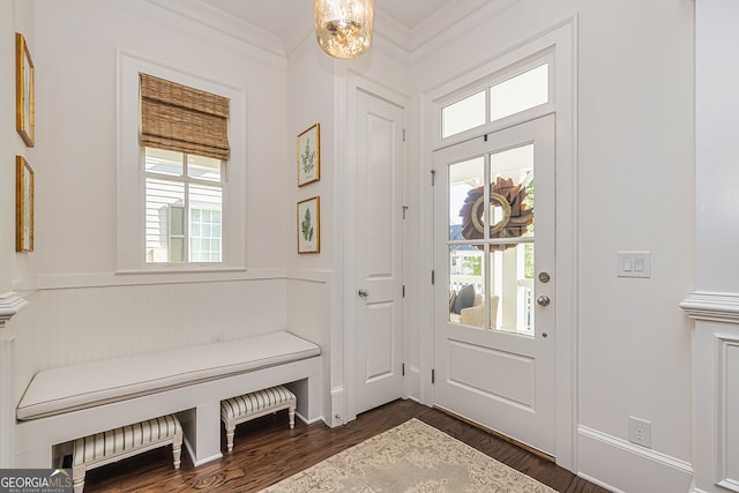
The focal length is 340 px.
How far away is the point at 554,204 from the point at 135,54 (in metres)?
2.93

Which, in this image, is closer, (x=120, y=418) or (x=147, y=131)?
(x=120, y=418)

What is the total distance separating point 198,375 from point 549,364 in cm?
209

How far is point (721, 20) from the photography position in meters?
1.41

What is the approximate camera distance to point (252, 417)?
2234mm

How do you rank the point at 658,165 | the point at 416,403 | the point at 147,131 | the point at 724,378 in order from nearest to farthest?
1. the point at 724,378
2. the point at 658,165
3. the point at 147,131
4. the point at 416,403

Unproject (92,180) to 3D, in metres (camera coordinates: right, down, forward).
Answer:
(-1.80, -0.43, 2.21)

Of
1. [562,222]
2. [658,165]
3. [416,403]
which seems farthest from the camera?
[416,403]

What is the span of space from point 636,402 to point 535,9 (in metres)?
2.29

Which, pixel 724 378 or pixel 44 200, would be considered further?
pixel 44 200

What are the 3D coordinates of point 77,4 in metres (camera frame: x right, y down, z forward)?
(-1.86, -1.54, 2.17)

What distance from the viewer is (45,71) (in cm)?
206

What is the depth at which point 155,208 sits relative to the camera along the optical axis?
2455mm

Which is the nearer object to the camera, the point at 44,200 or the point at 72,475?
the point at 72,475

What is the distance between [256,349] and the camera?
2486mm

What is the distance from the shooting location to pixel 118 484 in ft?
6.00

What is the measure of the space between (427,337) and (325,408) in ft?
3.13

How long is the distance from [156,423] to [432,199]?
2.36 m

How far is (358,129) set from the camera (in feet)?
8.55

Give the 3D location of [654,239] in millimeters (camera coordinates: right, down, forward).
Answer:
(1383, -34, 1653)

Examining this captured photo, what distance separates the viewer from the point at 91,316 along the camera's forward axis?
2195 mm

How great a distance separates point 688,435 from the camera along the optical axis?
1551 mm

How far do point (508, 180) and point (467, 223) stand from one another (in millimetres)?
416
